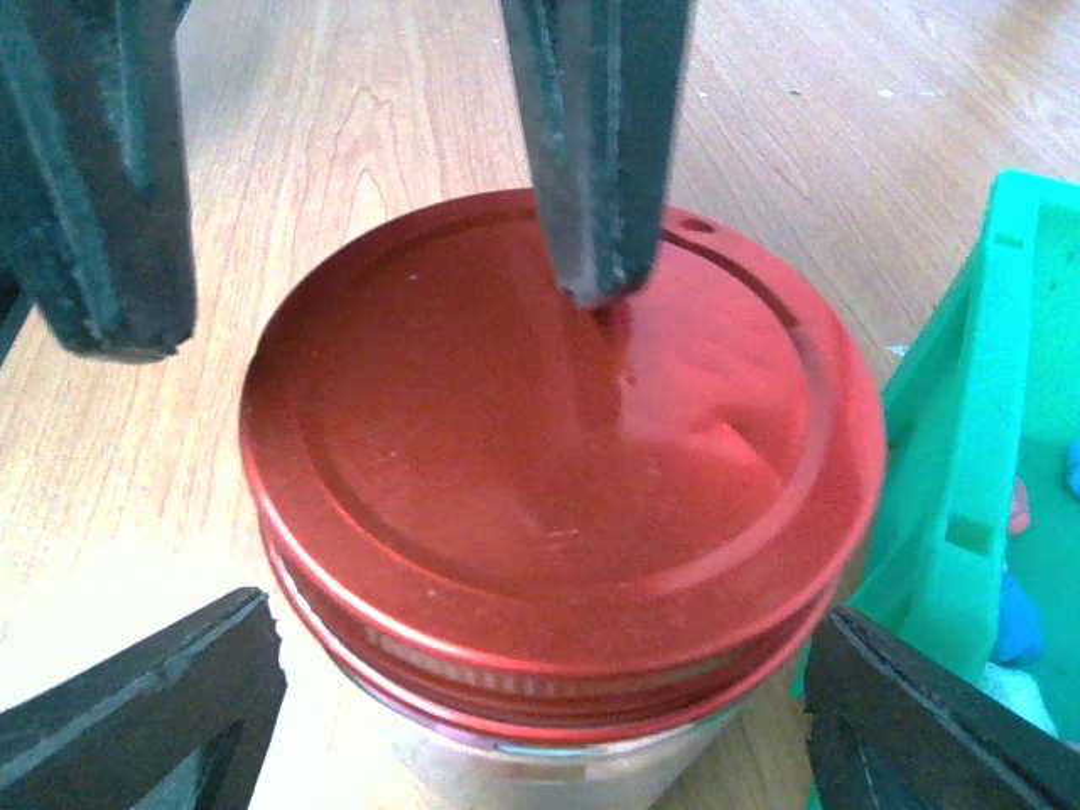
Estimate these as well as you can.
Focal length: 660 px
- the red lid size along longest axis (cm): 6
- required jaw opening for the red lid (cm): 4
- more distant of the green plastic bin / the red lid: green plastic bin
